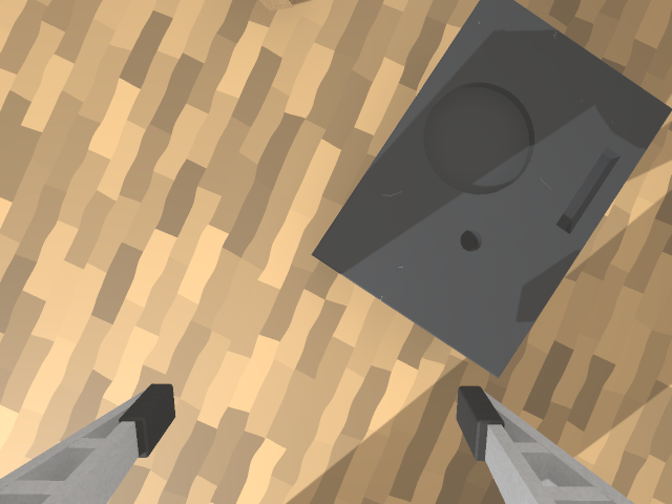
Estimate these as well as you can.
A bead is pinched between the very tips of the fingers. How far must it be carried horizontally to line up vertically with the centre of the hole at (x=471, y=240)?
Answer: 7 cm
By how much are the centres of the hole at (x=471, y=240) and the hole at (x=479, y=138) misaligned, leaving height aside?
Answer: 4 cm
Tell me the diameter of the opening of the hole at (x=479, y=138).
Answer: 4 cm
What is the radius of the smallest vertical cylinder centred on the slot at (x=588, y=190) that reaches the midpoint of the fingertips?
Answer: 12 cm
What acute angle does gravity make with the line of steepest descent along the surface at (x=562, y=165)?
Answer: 90°
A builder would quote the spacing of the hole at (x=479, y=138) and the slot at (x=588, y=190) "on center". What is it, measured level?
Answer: 4 cm
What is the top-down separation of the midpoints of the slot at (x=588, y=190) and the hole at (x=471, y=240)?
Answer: 5 cm
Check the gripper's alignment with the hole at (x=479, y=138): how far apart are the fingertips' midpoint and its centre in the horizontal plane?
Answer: 10 cm
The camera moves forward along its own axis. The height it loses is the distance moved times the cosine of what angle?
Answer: 2°
